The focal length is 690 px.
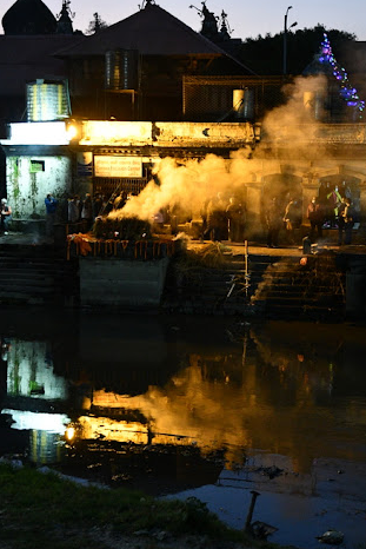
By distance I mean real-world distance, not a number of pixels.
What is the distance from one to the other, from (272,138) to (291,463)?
1566 cm

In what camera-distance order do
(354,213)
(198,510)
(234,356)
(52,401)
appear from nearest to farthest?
(198,510) → (52,401) → (234,356) → (354,213)

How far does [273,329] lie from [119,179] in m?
10.2

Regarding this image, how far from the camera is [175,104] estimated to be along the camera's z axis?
3077 centimetres

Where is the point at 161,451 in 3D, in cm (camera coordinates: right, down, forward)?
(-33, 275, 1083)

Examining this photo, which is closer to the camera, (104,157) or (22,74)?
(104,157)

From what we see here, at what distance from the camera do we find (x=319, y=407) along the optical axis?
13.0 metres

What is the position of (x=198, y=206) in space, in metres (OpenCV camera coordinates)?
(0.55, -2.45, 24.67)

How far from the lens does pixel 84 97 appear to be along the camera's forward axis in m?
31.3

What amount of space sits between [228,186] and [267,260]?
508 cm

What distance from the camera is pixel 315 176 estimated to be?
23794 millimetres

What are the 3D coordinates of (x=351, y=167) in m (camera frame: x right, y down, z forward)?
(5.81, -3.68, 23.44)

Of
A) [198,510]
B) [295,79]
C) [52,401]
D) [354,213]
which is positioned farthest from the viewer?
[354,213]

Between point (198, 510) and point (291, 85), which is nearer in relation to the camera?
point (198, 510)

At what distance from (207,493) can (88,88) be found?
25.2 m

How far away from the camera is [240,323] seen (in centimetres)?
1870

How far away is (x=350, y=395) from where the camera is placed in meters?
13.5

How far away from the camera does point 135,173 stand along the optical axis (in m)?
25.5

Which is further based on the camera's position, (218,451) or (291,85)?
(291,85)

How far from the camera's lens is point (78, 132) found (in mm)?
25605

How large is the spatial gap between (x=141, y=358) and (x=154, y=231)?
289 inches

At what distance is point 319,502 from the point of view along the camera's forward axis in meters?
9.18

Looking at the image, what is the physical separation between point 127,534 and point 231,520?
5.36ft
